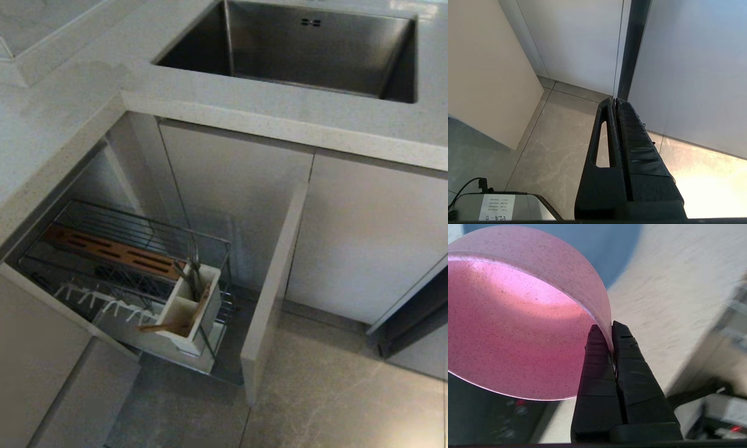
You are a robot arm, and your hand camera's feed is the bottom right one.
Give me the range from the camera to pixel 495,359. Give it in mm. 166 mm
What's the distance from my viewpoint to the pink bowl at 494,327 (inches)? 6.6 in
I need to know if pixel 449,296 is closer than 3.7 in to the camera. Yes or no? no
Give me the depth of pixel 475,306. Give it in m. 0.156 m
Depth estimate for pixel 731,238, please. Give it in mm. 188 mm
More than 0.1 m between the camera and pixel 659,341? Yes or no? yes
